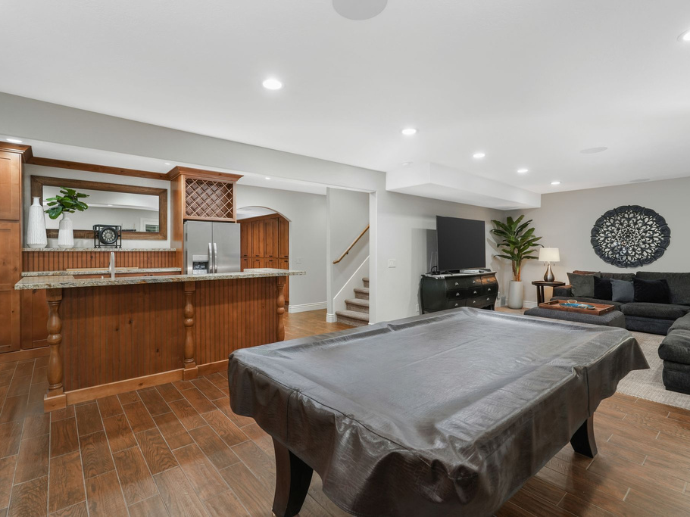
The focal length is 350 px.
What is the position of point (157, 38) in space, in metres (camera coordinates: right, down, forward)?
(-1.05, -1.23, 1.94)

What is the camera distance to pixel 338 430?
93cm

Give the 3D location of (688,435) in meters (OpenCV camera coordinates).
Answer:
(2.25, 1.17, 2.32)

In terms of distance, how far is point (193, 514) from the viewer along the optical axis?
5.29 ft

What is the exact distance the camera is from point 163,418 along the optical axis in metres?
2.54

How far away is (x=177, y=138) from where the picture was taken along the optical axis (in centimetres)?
342

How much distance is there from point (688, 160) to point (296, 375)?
603 centimetres

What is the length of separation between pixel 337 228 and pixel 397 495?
5614 mm

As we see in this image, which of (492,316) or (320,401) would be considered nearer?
(320,401)

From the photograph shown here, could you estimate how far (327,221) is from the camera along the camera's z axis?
243 inches

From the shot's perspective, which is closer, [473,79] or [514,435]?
[514,435]

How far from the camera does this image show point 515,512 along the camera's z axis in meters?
1.65

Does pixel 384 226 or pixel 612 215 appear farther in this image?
pixel 612 215

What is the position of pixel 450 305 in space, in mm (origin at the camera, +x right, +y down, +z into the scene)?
(1656, 741, 5509)

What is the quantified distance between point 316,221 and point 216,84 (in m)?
4.90

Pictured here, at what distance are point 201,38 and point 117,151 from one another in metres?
1.69

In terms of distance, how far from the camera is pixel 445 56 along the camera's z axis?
2135 mm

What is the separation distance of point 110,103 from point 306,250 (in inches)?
183

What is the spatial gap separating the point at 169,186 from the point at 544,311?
19.1 feet

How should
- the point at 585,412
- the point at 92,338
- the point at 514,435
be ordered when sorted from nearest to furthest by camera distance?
the point at 514,435, the point at 585,412, the point at 92,338

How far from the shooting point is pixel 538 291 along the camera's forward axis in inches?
270

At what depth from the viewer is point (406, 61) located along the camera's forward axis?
2199mm

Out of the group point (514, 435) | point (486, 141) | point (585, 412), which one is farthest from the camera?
point (486, 141)
